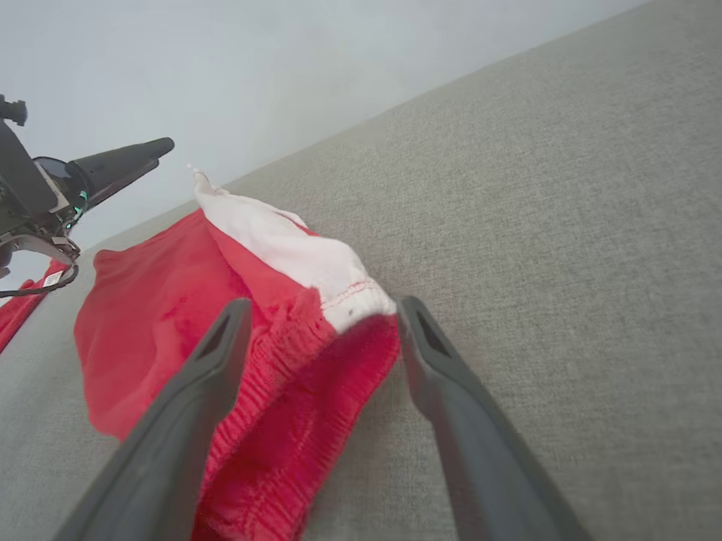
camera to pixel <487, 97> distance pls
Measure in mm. Depth: 269 mm.
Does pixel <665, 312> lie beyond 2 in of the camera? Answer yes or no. yes
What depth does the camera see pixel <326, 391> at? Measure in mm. Around 133 mm.
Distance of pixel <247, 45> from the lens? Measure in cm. It's 48.0 cm away.
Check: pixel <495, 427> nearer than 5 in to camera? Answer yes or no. yes
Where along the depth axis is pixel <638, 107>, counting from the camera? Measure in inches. 7.6 in from the camera.
